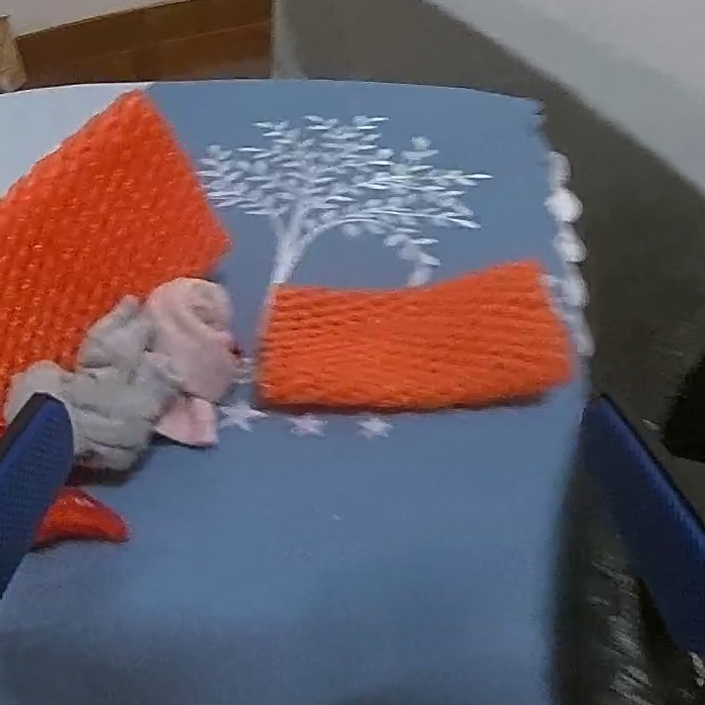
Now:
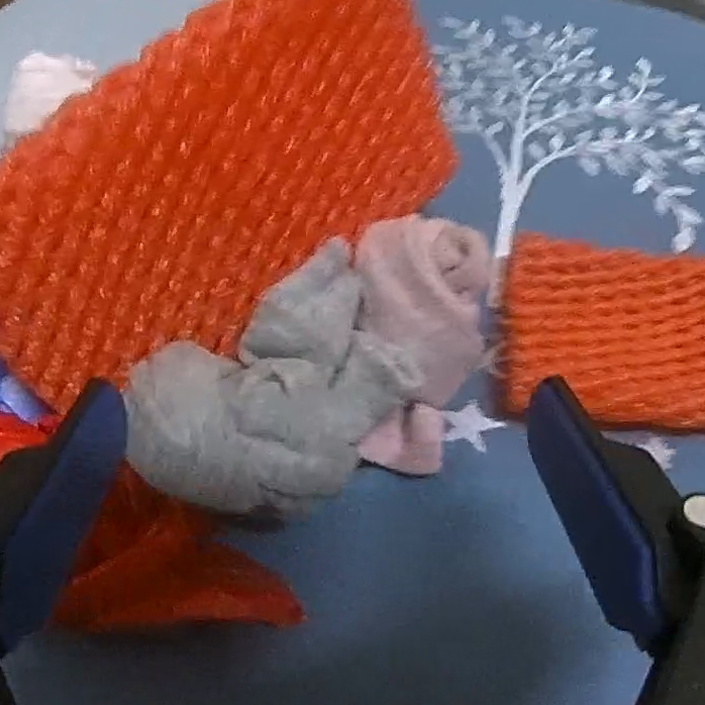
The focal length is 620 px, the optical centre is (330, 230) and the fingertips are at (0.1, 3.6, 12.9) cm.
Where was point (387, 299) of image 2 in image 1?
[163, 330]
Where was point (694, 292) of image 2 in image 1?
[406, 313]
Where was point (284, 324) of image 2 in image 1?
[100, 348]
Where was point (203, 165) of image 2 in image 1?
[51, 256]
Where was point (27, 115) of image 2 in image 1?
out of view
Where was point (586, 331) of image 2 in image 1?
[320, 346]
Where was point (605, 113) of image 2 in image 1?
[375, 186]
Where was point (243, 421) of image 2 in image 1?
[70, 396]
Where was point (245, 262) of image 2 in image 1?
[83, 315]
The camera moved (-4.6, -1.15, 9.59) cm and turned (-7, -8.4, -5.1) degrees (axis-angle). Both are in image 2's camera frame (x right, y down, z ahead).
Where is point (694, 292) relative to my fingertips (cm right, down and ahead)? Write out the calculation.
Same point in image 1: (406, 313)
Lens distortion: too large to triangulate
Depth ≈ 17.8 cm
Right of the camera ≈ 12.0 cm
Down from the camera ≈ 2.0 cm
From the fingertips = (right, down, depth) - fingertips = (12.0, 2.0, 17.8) - (0.1, 3.6, 12.9) = (11.9, -1.6, 4.9) cm
If I closed now, would that point be between the fingertips? no
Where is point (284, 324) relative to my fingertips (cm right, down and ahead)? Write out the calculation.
Same point in image 1: (100, 348)
Lens distortion: too large to triangulate
Depth ≈ 13.8 cm
Right of the camera = (x - centre x) × depth / focal length = (284 - 330) × 13.8 / 620 = -1.0 cm
Down from the camera = (y - centre y) × depth / focal length = (324 - 230) × 13.8 / 620 = 2.1 cm
From the fingertips = (right, down, depth) - fingertips = (-1.0, 2.1, 13.8) - (0.1, 3.6, 12.9) = (-1.1, -1.5, 0.9) cm
If I closed now, would that point be between the fingertips? maybe
